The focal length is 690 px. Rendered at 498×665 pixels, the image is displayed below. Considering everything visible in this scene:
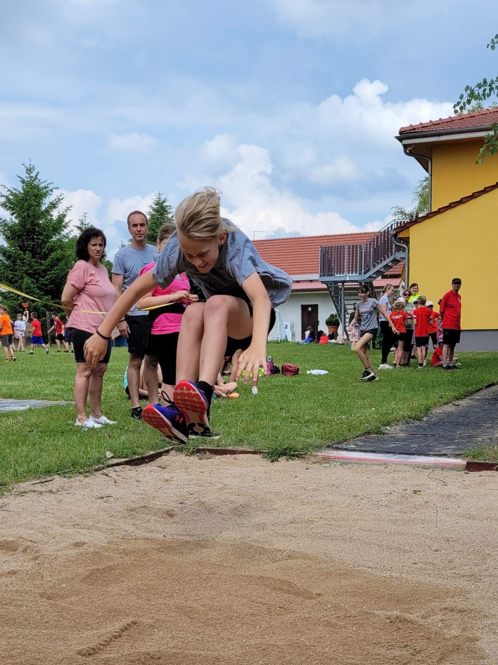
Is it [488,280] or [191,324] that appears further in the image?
[488,280]

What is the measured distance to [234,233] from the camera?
3.99 meters

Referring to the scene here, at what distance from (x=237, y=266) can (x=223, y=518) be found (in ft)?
5.00

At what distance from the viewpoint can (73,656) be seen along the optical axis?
2441mm

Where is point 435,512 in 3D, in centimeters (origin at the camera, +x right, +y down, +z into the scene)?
(113, 110, 418)

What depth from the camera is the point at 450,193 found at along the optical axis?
24.5 metres

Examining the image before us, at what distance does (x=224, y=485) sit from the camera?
4.90 meters

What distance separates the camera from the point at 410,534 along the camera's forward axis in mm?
3795

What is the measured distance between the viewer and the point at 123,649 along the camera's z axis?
8.21 feet

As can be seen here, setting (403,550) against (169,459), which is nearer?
(403,550)

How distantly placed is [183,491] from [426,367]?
1167cm

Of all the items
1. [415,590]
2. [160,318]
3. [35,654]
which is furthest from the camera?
[160,318]

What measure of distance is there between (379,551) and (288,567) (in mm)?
540

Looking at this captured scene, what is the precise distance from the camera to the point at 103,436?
6484 mm

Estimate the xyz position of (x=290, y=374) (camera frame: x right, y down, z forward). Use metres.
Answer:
(0.88, 0.89, 14.53)

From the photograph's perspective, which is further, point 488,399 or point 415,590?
point 488,399

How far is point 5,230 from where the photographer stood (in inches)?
1784

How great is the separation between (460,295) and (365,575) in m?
19.3

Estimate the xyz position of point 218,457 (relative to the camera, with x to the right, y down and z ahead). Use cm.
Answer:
(-26, 107, 589)

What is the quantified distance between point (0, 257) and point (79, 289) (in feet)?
136

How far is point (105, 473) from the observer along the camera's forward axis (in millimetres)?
5211

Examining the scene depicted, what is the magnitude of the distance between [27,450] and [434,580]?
384cm

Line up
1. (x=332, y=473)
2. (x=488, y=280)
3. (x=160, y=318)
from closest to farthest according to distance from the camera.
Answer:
(x=332, y=473)
(x=160, y=318)
(x=488, y=280)
